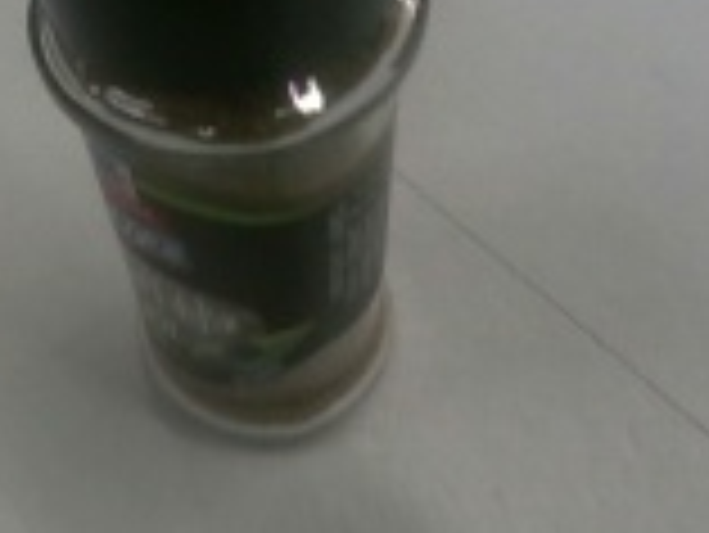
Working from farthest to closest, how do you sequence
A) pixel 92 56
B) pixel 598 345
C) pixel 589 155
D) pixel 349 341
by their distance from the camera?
pixel 589 155 > pixel 598 345 > pixel 349 341 > pixel 92 56

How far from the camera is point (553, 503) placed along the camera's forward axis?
0.154 m

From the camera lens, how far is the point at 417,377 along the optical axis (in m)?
0.165

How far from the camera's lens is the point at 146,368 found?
0.164 metres

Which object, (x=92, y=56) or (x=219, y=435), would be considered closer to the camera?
(x=92, y=56)

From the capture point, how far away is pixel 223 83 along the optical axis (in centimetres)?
8.9

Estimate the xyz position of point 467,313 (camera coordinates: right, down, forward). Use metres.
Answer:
(0.018, 0.008, 0.172)

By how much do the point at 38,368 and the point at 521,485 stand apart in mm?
81

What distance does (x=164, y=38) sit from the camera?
0.084 meters

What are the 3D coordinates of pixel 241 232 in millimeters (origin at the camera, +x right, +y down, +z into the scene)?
(-13, -4, 107)

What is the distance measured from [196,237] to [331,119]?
0.022 meters

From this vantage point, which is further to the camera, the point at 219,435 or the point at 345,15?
the point at 219,435

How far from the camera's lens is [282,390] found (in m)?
0.142

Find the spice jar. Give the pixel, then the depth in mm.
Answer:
[228, 146], 95 mm

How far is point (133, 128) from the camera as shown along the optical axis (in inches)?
3.71

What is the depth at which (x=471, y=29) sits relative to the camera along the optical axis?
208mm

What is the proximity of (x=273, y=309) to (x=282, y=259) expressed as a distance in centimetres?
1.1

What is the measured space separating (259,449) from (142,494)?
0.020 meters
